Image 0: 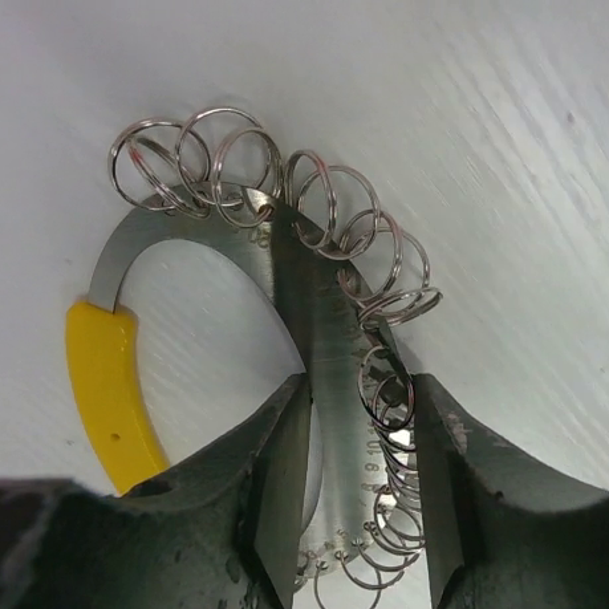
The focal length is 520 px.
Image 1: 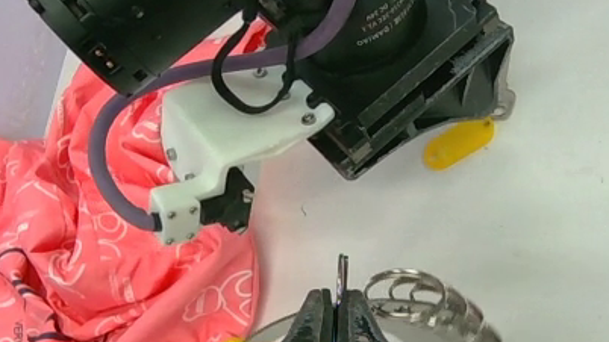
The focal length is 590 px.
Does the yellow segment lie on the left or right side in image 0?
left
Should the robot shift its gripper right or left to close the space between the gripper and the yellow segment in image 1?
right
